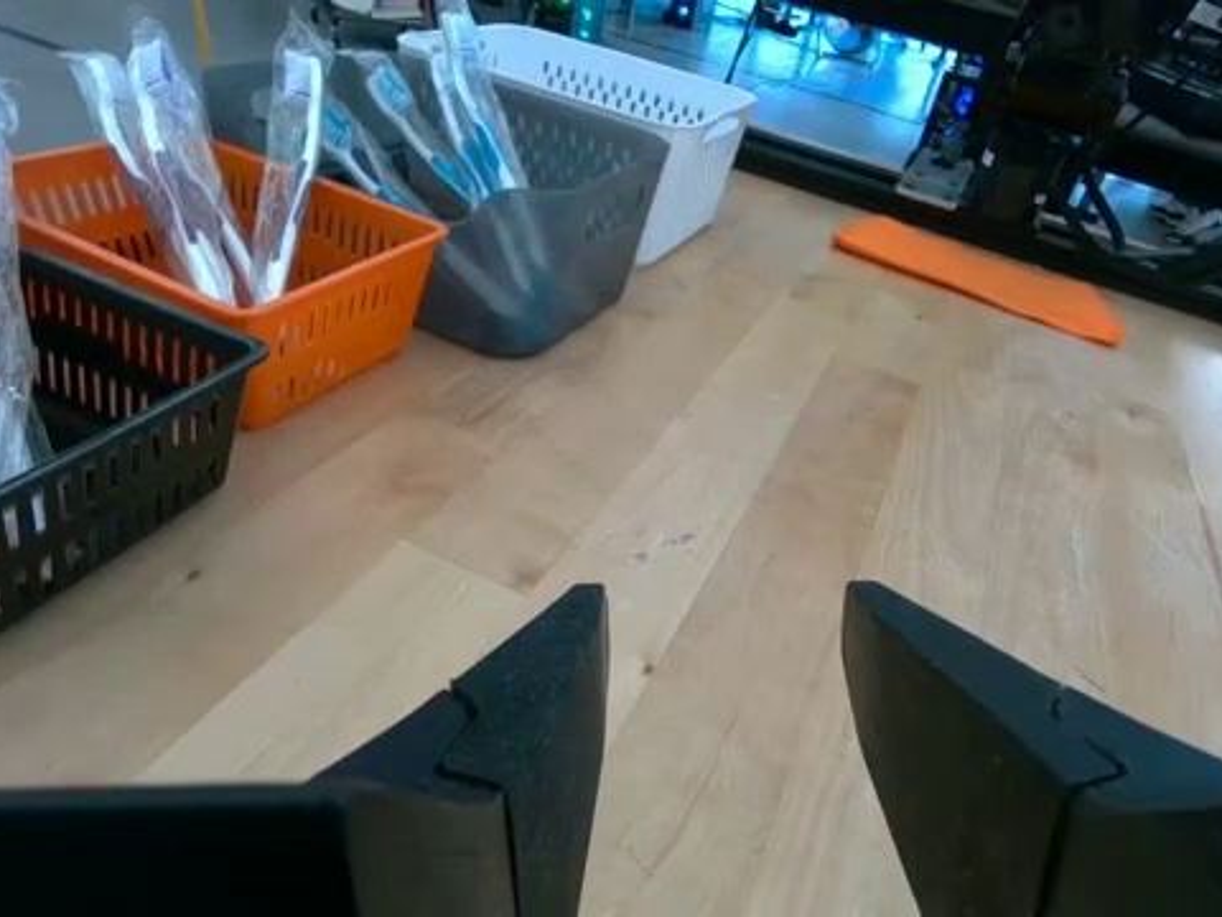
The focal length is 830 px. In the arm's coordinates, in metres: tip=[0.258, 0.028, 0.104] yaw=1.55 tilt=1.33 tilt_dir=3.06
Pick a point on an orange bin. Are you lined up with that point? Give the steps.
Orange bin: pixel (344, 301)
Going straight down, the gripper lands: below the image
Offset right in the image ≈ -0.108 m
Offset up in the image ≈ 0.208 m
Image right, in the arm's axes = (cos(yaw), sin(yaw)) = (cos(1.55), sin(1.55)) = (0.021, 1.000)
Image up, in the arm's axes = (-sin(yaw), cos(yaw)) = (-1.000, 0.021)
Move = offset right · image right + offset up · image up = -0.108 · (0.021, 1.000) + 0.208 · (-1.000, 0.021) = (-0.210, -0.104) m
Goal = tip + move = (0.258, 0.028) + (-0.210, -0.104) = (0.048, -0.076) m
Length of the move = √((-0.210)² + (-0.104)²) = 0.234 m
Lined up (within 0.02 m)? 0.234 ≥ 0.02, so no
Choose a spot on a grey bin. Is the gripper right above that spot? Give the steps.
Grey bin: pixel (581, 199)
Going straight down, the gripper lands: below the image
Offset right in the image ≈ -0.030 m
Offset up in the image ≈ 0.271 m
Image right, in the arm's axes = (cos(yaw), sin(yaw)) = (cos(1.55), sin(1.55)) = (0.021, 1.000)
Image up, in the arm's axes = (-sin(yaw), cos(yaw)) = (-1.000, 0.021)
Move = offset right · image right + offset up · image up = -0.030 · (0.021, 1.000) + 0.271 · (-1.000, 0.021) = (-0.272, -0.024) m
Goal = tip + move = (0.258, 0.028) + (-0.272, -0.024) = (-0.014, 0.004) m
Length of the move = √((-0.272)² + (-0.024)²) = 0.273 m
Lined up (within 0.02 m)? 0.273 ≥ 0.02, so no
